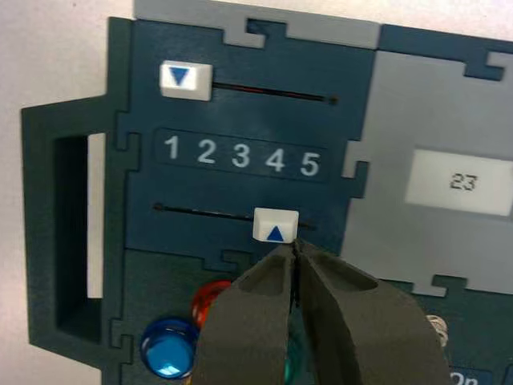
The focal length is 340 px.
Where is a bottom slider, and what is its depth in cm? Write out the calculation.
Location: (276, 224)
Endpoints: (253, 224), (297, 227)
Size in pixels = √((297 − 253)² + (227 − 224)²) = 44 px
Real size ≈ 1.8 cm
Distance from the camera = focal length × real size / size in pixels = 340 × 1.8 / 44 = 13.9 cm
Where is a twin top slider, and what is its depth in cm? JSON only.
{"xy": [186, 79], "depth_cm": 12.7}
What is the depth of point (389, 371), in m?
0.070
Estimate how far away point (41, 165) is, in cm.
15.1
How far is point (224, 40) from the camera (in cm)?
13.9
